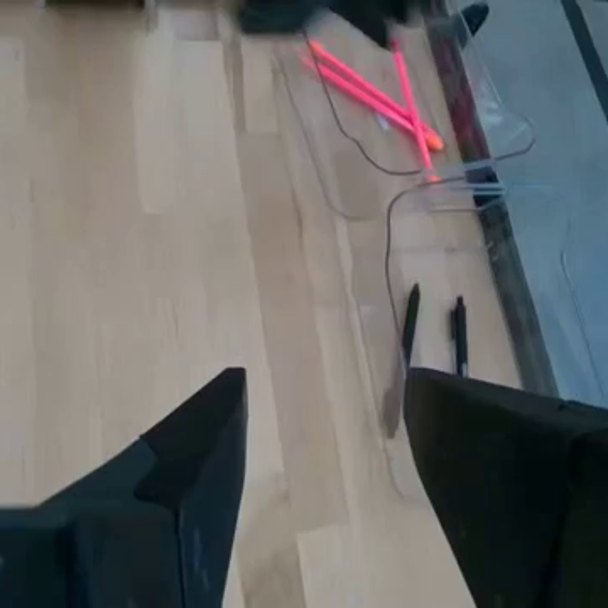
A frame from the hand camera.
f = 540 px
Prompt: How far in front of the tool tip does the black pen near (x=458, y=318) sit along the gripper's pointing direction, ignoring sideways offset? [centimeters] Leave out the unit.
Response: 38.8

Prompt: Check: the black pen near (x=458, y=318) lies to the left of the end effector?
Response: no

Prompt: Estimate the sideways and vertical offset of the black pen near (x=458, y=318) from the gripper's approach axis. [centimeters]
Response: right by 17.1 and down by 14.6

